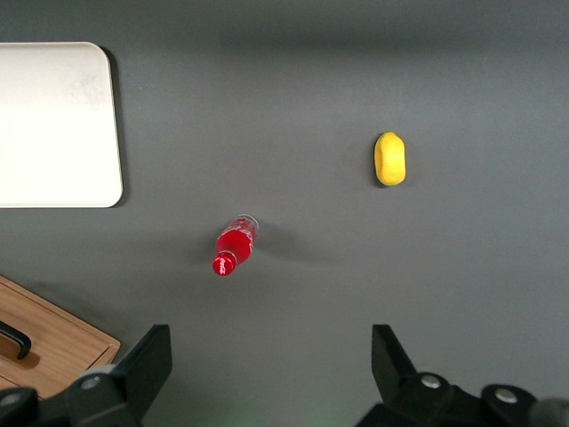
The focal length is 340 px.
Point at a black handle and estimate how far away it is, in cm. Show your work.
Pixel: (22, 340)
Edge pixels: (7, 325), (27, 353)
Size in the image = sqrt((27 - 7)^2 + (353 - 325)^2) = 34 px
Actual size ≈ 5.3 cm
Depth = focal length * actual size / size in the image = 340 * 5.3 / 34 = 53.0 cm
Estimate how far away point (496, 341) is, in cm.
64.8
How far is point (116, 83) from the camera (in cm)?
56.2
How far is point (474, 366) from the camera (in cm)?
66.0
